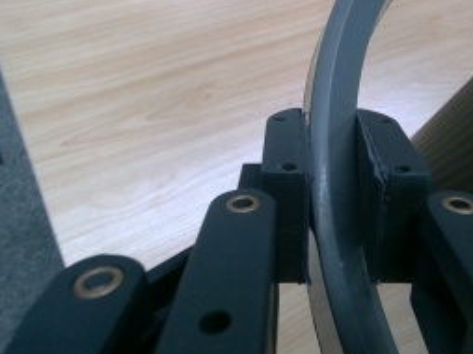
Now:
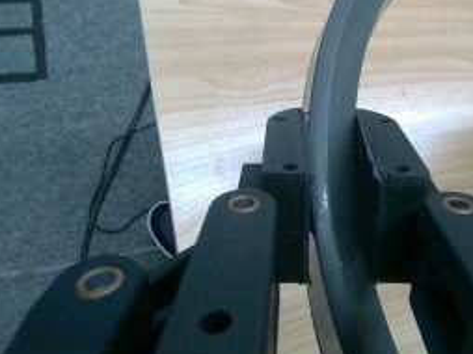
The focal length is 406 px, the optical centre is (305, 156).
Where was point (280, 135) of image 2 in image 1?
on the gripper
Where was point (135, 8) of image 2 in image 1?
hidden
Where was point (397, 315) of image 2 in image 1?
hidden
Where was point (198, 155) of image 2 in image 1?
hidden
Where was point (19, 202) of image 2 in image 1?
[3, 283]
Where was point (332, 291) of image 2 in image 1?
on the gripper
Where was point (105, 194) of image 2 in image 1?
hidden
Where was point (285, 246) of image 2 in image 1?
on the gripper
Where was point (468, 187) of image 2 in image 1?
hidden
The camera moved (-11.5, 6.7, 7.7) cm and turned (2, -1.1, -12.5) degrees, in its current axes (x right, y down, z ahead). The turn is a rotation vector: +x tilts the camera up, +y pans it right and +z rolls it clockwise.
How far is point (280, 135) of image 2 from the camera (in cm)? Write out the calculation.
In image 1: it moves with the camera, so can't triangulate
Depth by eye ≈ 9.7 cm
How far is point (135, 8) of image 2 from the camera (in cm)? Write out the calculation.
In image 1: hidden, so can't triangulate
Depth by eye ≈ 96.2 cm
